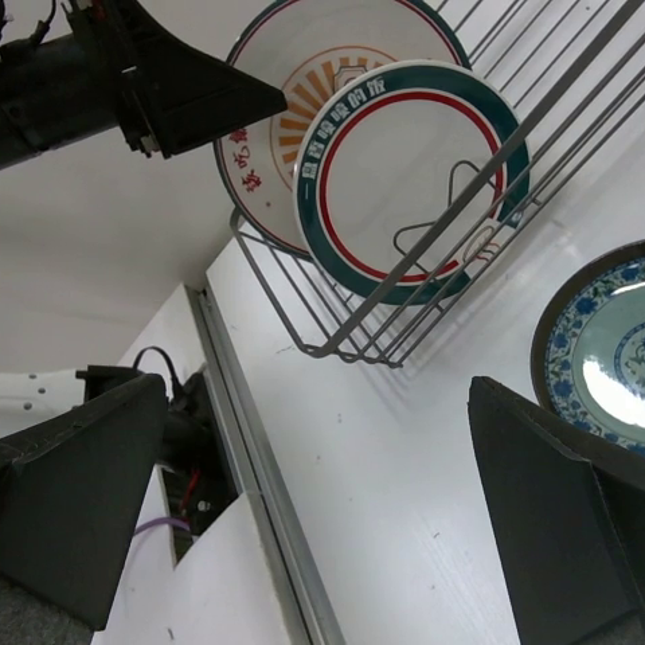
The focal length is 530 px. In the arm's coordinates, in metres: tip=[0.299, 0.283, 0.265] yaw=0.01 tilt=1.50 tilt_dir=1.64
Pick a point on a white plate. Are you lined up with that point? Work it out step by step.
White plate: at (307, 47)
Where the gripper would land if it went straight down: (606, 536)
Error right in the picture ~ -0.046 m
Error up in the picture ~ 0.279 m
Picture right, in the arm's axes = (cos(yaw), sin(yaw)) = (cos(0.01), sin(0.01)) = (1.000, 0.010)
Picture up, in the arm's axes = (-sin(yaw), cos(yaw)) = (-0.010, 1.000)
Move = error right * picture right + error up * picture up = -0.046 * (1.000, 0.010) + 0.279 * (-0.010, 1.000) = (-0.049, 0.279) m
New position = tip + move = (0.299, 0.283) + (-0.049, 0.279) = (0.250, 0.562) m
Distance to move = sqrt((-0.049)**2 + 0.279**2) = 0.283 m
Lined up (within 0.02 m)? 0.283 >= 0.02, so no
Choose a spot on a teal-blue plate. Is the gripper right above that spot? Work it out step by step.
Teal-blue plate: at (641, 359)
Where the gripper would land if it went straight down: (606, 536)
Error right in the picture ~ 0.049 m
Error up in the picture ~ 0.096 m
Picture right, in the arm's axes = (cos(yaw), sin(yaw)) = (cos(0.01), sin(0.01)) = (1.000, 0.010)
Picture up, in the arm's axes = (-sin(yaw), cos(yaw)) = (-0.010, 1.000)
Move = error right * picture right + error up * picture up = 0.049 * (1.000, 0.010) + 0.096 * (-0.010, 1.000) = (0.048, 0.096) m
New position = tip + move = (0.299, 0.283) + (0.048, 0.096) = (0.347, 0.379) m
Distance to move = sqrt(0.048**2 + 0.096**2) = 0.107 m
Lined up (within 0.02 m)? 0.107 >= 0.02, so no
